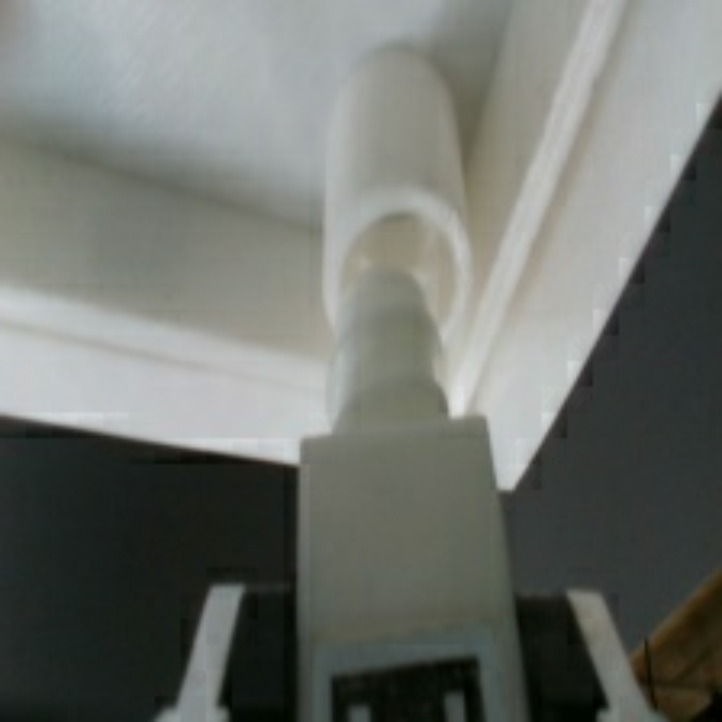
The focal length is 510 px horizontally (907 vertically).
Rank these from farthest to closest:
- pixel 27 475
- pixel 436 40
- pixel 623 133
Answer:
pixel 27 475 > pixel 436 40 > pixel 623 133

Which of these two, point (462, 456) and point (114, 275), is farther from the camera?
point (114, 275)

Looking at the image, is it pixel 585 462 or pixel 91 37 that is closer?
pixel 91 37

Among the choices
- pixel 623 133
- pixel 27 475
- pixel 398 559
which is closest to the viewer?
pixel 398 559

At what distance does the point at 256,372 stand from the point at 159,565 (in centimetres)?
13.2

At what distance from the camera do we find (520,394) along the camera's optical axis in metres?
0.130

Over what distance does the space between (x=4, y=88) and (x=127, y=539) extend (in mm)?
129

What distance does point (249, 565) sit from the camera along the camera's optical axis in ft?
0.761

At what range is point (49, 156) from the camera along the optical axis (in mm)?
126

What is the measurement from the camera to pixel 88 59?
0.116m

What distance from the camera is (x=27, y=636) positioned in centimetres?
26.4

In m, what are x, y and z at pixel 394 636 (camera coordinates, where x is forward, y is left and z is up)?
(0.068, -0.004, -0.021)

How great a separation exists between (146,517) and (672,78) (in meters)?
0.198

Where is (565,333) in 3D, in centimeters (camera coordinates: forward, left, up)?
(11.9, -4.6, 0.3)

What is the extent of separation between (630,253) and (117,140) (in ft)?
0.390

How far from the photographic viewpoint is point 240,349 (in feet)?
0.405

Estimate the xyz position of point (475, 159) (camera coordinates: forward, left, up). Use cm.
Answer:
(12.7, -2.7, 2.8)

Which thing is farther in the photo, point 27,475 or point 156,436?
point 27,475

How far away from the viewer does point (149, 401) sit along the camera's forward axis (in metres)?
0.129

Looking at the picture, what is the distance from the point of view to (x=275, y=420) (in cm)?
13.4

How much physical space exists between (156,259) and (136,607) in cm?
16.1

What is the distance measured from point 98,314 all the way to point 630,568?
0.761 ft

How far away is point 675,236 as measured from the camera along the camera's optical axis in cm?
14.6
